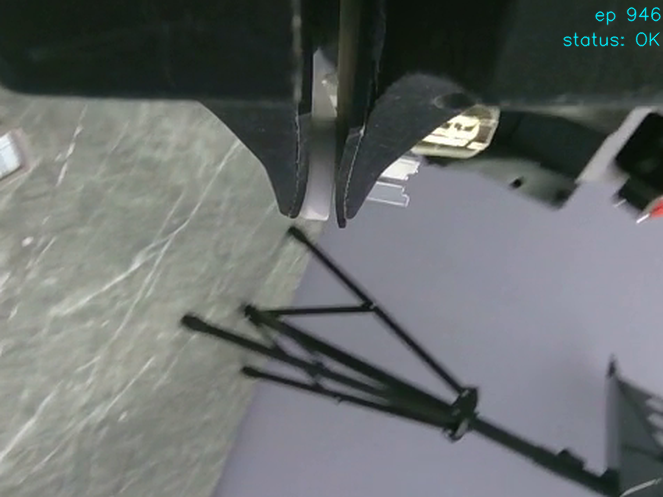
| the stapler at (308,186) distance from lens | 11.8 centimeters. |
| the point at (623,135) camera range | 34.5 centimeters. |
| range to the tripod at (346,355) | 65.5 centimeters. |
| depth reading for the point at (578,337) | 74.9 centimeters. |
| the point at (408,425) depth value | 82.4 centimeters. |
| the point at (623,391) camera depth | 60.5 centimeters. |
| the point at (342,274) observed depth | 70.6 centimeters. |
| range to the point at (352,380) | 59.0 centimeters. |
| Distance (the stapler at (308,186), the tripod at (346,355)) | 55.6 centimeters. |
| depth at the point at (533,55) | 3.4 centimeters. |
